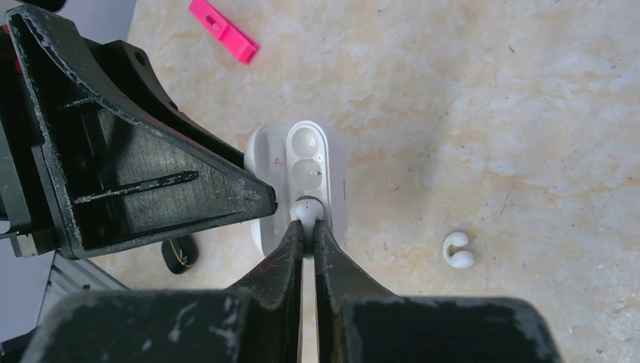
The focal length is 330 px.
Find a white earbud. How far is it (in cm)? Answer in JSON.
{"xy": [463, 260], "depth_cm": 24.9}
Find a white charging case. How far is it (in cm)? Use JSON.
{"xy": [296, 162], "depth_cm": 15.4}
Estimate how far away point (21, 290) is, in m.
0.56
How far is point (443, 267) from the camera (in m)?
0.27
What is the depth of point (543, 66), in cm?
24.8
